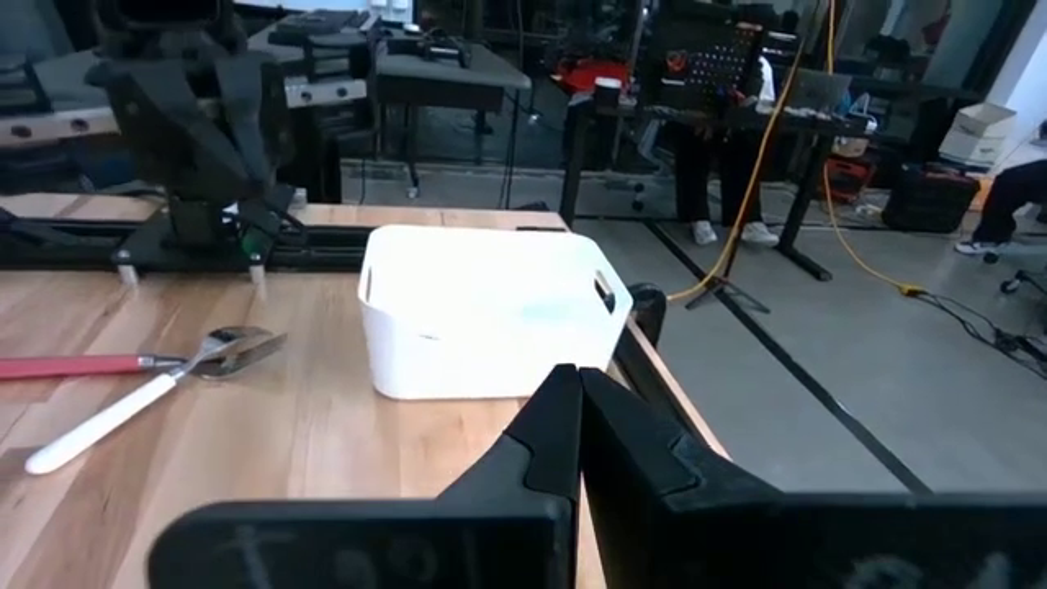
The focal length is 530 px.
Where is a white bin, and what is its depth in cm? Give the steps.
Pixel: (521, 324)
Edge pixels: (363, 312), (629, 312)
Size in pixels = 629 - 363 = 266 px
Real size ≈ 18.8 cm
Distance from the camera = focal length · real size / size in pixels = 530 · 18.8 / 266 = 37.5 cm
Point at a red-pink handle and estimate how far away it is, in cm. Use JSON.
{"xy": [59, 365], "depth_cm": 36.3}
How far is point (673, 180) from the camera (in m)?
3.53
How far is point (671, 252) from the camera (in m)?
2.89
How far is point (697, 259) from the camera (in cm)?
284.8
